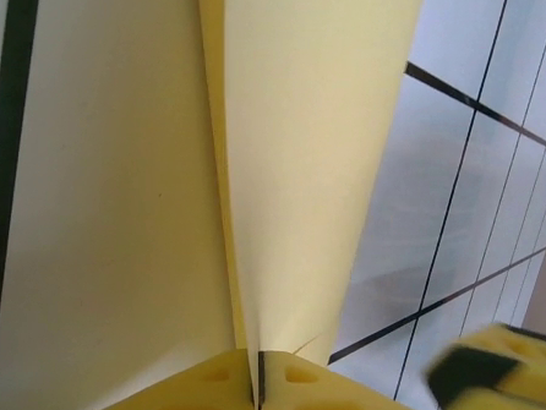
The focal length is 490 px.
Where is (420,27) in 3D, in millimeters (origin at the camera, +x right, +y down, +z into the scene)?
(46, -56, 153)

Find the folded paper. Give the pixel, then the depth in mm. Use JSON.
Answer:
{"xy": [302, 123], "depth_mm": 119}

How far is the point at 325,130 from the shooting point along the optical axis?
0.127 meters

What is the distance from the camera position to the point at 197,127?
0.299 ft

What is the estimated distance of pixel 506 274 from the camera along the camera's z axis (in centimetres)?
39.1

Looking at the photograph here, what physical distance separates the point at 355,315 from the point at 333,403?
10.7cm

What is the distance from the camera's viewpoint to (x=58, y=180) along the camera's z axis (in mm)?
72

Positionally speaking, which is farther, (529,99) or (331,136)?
(529,99)

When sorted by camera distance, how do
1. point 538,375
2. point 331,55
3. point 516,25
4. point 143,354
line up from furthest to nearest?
point 516,25 → point 538,375 → point 331,55 → point 143,354

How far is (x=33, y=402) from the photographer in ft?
0.260

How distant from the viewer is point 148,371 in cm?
9.9

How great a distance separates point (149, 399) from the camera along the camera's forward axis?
0.071 m

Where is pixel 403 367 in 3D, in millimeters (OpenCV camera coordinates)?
(64, 79, 240)

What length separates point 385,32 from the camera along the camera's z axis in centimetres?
13.7

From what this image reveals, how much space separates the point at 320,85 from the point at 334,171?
1.07 inches

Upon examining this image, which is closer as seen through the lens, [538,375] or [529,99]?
[538,375]

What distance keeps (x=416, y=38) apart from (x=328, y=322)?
0.095m

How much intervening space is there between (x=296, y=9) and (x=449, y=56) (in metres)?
0.095
